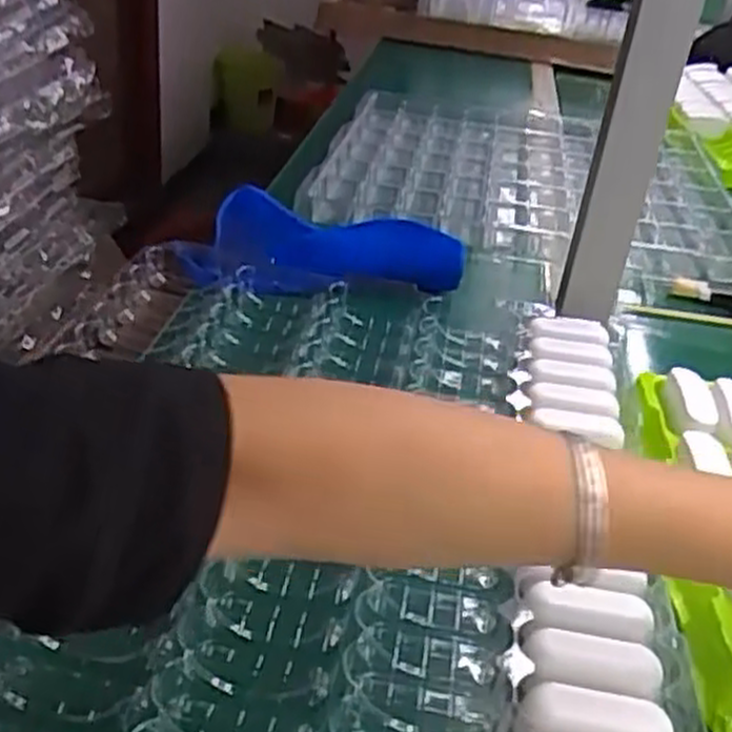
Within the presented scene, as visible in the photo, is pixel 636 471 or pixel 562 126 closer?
pixel 636 471

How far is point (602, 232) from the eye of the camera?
24.04 inches

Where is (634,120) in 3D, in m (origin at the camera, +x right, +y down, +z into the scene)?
(0.177, -0.162, 0.562)

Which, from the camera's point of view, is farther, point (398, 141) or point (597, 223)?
point (398, 141)

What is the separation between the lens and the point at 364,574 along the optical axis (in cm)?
42.1

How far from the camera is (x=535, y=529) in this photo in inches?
11.89

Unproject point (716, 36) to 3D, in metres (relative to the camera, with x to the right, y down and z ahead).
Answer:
(0.664, -0.624, 1.619)

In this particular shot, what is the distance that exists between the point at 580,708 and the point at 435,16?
1.469 m

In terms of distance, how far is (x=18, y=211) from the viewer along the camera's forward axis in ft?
3.453

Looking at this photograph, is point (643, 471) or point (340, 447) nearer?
point (340, 447)

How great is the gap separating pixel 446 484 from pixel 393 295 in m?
0.390

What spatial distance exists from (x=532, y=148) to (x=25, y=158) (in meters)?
0.627

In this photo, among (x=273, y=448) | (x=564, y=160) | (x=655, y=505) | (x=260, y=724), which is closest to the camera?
(x=273, y=448)

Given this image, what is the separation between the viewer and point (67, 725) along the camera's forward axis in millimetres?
348

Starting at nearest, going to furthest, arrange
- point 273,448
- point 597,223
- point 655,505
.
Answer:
point 273,448 < point 655,505 < point 597,223

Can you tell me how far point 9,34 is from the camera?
37.79 inches

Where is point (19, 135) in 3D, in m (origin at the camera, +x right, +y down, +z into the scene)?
(-0.410, -0.273, 0.991)

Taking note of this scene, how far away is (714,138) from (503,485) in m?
1.073

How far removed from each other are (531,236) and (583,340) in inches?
8.94

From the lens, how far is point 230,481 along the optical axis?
0.286m

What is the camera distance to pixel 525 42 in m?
1.580

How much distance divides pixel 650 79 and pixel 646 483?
1.090ft

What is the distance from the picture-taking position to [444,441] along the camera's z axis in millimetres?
294
